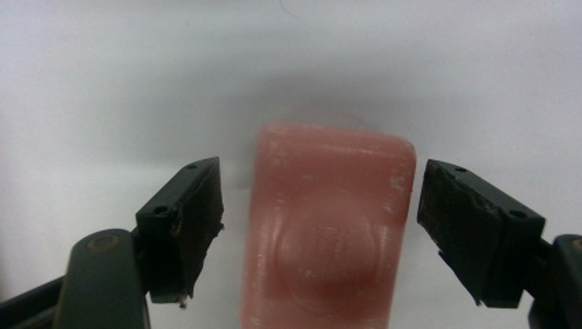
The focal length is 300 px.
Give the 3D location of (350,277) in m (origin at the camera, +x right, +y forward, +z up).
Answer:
(0.020, 0.097, -0.037)

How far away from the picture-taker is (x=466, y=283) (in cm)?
7.6

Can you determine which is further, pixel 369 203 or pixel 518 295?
pixel 369 203

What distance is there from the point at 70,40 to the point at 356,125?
0.113m

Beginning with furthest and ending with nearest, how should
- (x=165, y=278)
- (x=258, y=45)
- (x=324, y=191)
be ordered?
(x=258, y=45), (x=324, y=191), (x=165, y=278)

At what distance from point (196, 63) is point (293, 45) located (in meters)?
0.037

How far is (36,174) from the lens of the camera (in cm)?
11.7

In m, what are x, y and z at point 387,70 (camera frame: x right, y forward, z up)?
(0.038, 0.118, 0.037)

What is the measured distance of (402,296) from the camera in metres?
0.133

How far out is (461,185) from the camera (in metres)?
0.079

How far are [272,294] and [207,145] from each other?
0.061m

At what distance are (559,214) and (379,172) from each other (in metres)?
0.100

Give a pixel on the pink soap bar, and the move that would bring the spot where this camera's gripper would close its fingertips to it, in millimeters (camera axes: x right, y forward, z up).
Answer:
[328,226], offset (3, -18, -13)

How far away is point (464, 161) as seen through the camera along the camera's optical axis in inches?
4.91

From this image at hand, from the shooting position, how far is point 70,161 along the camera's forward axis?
0.117 meters

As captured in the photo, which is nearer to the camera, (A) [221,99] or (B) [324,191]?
(B) [324,191]

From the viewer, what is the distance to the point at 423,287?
13.2 cm

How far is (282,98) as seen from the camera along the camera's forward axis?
0.385 feet
